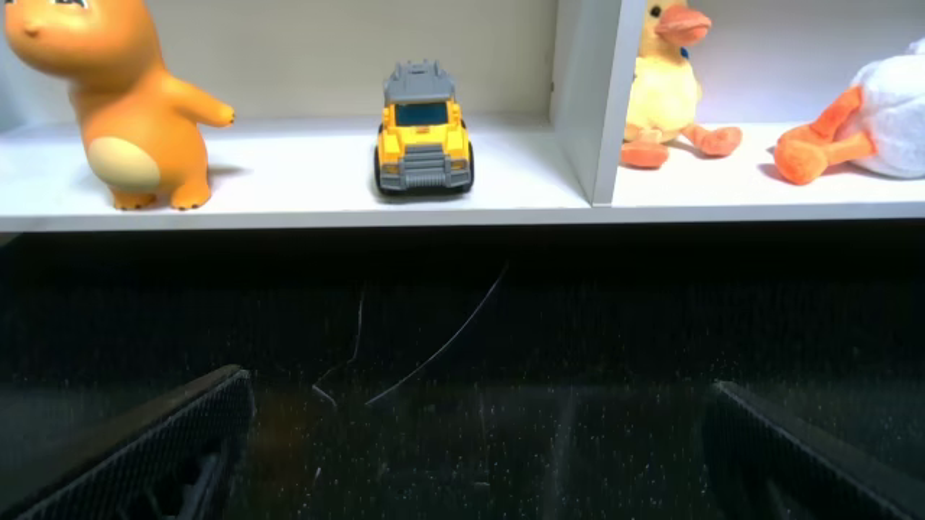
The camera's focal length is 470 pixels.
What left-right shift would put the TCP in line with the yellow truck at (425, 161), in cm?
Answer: 3.0 cm to the left
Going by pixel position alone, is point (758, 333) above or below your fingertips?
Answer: above
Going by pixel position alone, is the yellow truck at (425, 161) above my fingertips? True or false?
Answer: true
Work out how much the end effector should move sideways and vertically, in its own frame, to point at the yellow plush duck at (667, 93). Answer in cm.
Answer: 13.5 cm to the right and 3.3 cm up
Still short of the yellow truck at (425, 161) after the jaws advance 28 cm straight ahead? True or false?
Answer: false
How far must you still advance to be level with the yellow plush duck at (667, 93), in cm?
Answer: 29.2 cm
